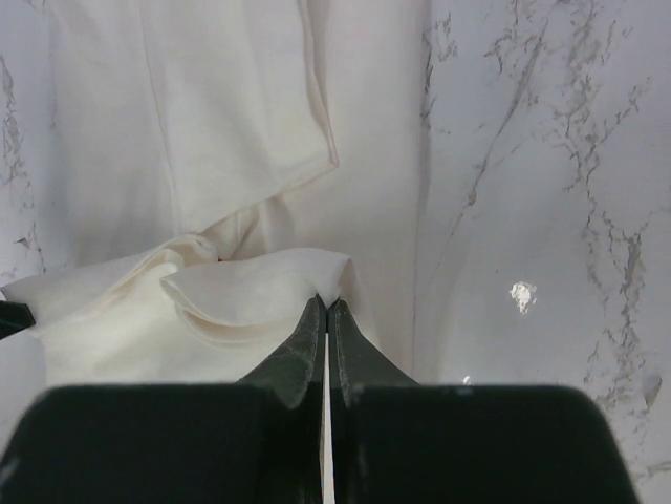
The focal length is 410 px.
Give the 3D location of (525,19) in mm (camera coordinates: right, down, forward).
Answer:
(87, -105, 183)

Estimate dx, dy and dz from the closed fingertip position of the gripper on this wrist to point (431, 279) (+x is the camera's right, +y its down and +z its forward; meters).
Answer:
(0.054, -0.007, 0.068)

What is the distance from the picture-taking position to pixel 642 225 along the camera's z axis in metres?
0.18

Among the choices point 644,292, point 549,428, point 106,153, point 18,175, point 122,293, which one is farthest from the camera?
point 18,175

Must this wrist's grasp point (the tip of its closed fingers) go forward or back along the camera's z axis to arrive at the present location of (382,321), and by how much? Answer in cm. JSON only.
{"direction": "forward", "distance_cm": 8.0}

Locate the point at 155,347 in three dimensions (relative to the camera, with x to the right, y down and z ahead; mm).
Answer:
(-102, 54, 234)

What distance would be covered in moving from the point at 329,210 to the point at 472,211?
0.248ft

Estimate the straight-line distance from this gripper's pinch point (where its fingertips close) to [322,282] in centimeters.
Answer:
1.1

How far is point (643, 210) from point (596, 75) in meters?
0.06

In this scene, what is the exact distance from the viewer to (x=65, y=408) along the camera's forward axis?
33 millimetres

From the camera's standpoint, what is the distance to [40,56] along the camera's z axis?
0.926 feet

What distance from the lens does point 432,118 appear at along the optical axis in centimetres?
20.3

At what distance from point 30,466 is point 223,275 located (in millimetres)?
167

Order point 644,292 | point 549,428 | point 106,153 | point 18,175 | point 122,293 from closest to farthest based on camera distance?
point 549,428
point 644,292
point 122,293
point 106,153
point 18,175

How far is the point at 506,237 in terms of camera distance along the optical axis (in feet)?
0.66

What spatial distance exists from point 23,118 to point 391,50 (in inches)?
10.73

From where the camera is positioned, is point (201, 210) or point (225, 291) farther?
point (201, 210)

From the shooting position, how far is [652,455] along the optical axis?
0.641 ft

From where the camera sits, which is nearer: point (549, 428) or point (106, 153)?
point (549, 428)

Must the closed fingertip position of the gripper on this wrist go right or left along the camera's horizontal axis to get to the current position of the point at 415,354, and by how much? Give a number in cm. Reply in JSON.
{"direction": "right", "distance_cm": 4.7}

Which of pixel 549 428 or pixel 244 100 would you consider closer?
pixel 549 428

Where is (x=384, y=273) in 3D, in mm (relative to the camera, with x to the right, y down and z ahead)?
(28, 11, 225)

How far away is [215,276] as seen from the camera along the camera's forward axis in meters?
0.20

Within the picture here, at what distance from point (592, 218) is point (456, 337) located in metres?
0.09

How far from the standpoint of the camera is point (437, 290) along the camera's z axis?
0.712 feet

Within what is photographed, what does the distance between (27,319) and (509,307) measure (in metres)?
0.26

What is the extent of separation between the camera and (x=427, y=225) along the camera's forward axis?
0.699 ft
